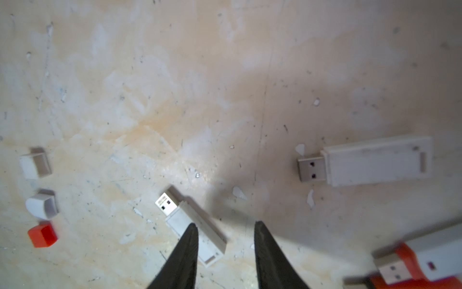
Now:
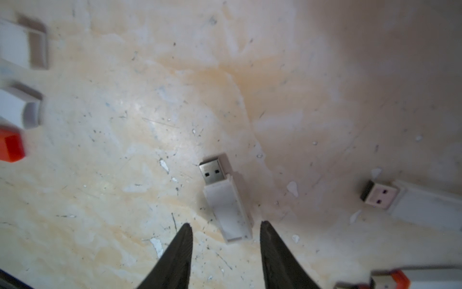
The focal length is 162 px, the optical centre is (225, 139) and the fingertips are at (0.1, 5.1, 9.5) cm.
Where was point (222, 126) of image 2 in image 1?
[160, 164]
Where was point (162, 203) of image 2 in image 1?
[149, 244]
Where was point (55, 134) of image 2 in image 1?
[68, 216]
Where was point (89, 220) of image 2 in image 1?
[109, 278]
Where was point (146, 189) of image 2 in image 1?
[134, 237]
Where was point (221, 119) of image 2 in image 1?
[157, 159]
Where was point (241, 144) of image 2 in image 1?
[179, 172]
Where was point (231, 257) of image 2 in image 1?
[225, 280]
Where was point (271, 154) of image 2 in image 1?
[205, 171]
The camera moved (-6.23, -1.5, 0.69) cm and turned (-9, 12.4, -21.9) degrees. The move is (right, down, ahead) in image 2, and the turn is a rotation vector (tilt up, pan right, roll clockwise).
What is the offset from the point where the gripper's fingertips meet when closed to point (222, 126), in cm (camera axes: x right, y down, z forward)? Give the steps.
In image 1: (160, 164)
Lens distortion: small
With the camera's turn undone = (160, 164) rotated by (9, -12.4, 21.9) degrees = (115, 104)
Shift in x = 115 - 222 = -107 px
Pixels from centre = 115 - 225 = -110 px
Depth = (focal length * move right - pixels from centre * move ahead) / shift = (162 * (-6.23) - (-110) * 0.69) / (-107) = (-1009.26 - (-75.9)) / (-107) = -933.36 / (-107) = 8.7 cm
Right of the camera = (x - centre x) * depth / focal length = (222 - 225) * 8.7 / 162 = -0.2 cm
Down from the camera = (y - centre y) * depth / focal length = (126 - 139) * 8.7 / 162 = -0.7 cm
Offset = (right, down, depth) - fingertips = (-0.2, -0.7, 8.7) - (0.1, 5.1, 9.5) = (-0.3, -5.8, -0.8) cm
Between the fingers? no
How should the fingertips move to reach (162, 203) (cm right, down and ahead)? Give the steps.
In image 1: (149, 244)
Lens distortion: small
With the camera's turn undone = (149, 244) rotated by (9, -12.4, 21.9) degrees = (76, 180)
Shift in x = 76 - 162 = -86 px
Pixels from centre = 76 - 225 = -149 px
Depth = (focal length * move right - pixels from centre * move ahead) / shift = (162 * (-6.23) - (-149) * 0.69) / (-86) = (-1009.26 - (-102.81)) / (-86) = -906.45 / (-86) = 10.5 cm
Right of the camera: about -4.1 cm
Down from the camera: about 3.8 cm
Offset = (right, down, depth) - fingertips = (-4.1, 3.8, 10.5) - (0.1, 5.1, 9.5) = (-4.2, -1.3, 1.0) cm
Between the fingers? maybe
